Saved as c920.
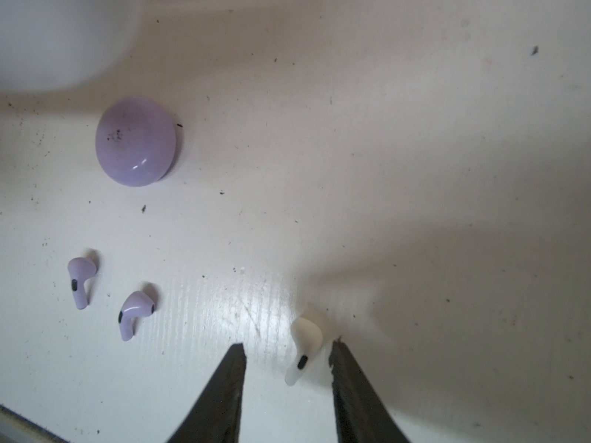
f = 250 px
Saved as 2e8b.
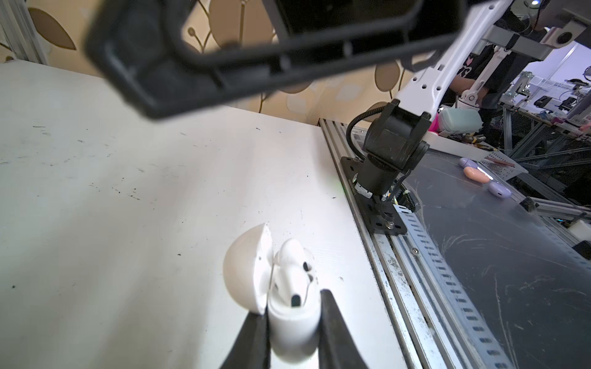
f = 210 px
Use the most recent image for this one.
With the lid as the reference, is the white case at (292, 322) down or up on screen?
down
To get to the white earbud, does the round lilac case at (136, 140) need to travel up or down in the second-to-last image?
down
